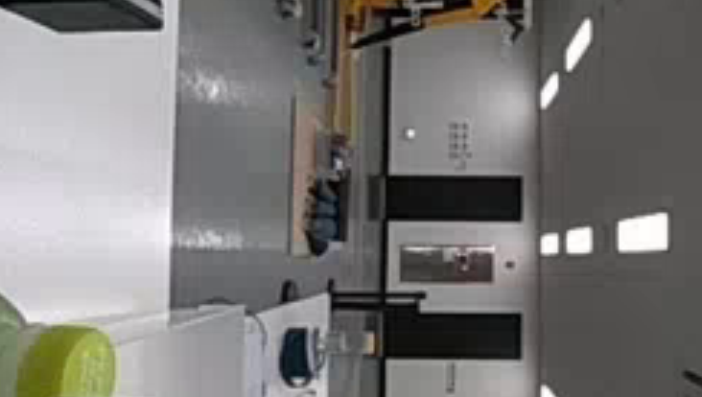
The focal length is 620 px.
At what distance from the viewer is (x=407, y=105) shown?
7.889 m

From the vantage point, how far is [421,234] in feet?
25.999

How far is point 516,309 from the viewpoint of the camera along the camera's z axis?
8047 millimetres

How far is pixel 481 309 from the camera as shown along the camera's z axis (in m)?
8.031

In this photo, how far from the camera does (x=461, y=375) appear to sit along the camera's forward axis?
8.068 meters

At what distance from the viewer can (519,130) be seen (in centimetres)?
828.1

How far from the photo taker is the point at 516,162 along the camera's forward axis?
26.739 feet

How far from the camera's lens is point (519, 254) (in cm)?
811.1
